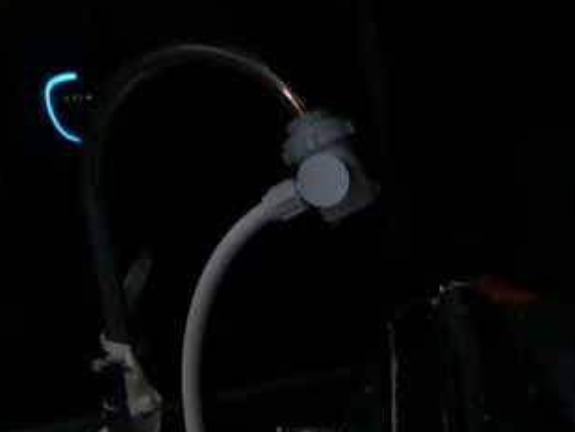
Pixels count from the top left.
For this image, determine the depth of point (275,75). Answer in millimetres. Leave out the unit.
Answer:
431
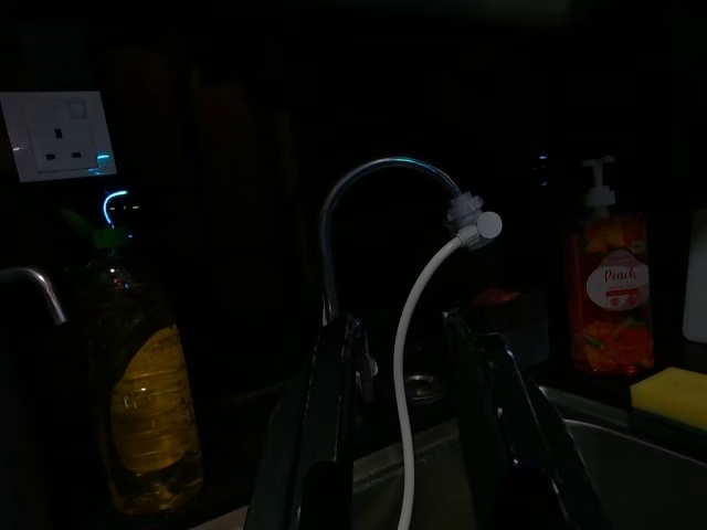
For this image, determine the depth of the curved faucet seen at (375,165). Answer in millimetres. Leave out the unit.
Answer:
455
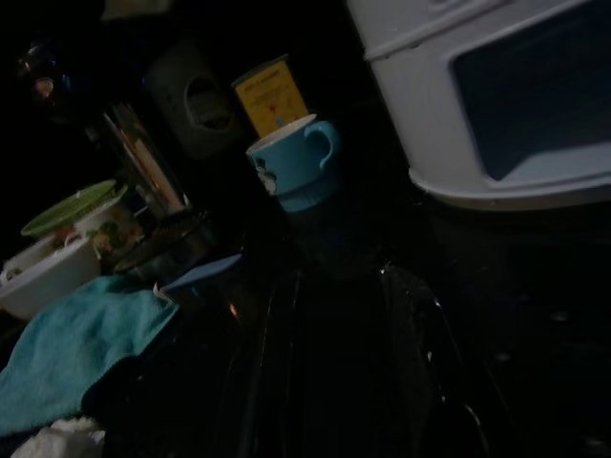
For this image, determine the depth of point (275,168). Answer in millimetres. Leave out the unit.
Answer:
381
